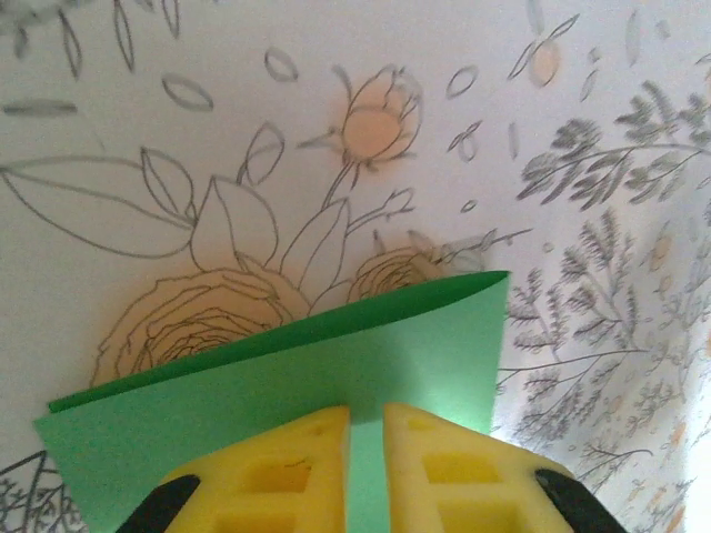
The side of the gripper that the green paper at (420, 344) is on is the right.
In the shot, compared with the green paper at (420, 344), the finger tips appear lower.
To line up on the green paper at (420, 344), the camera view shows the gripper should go up.
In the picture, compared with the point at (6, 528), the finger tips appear higher.
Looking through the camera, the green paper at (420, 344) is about 9.8 centimeters away.
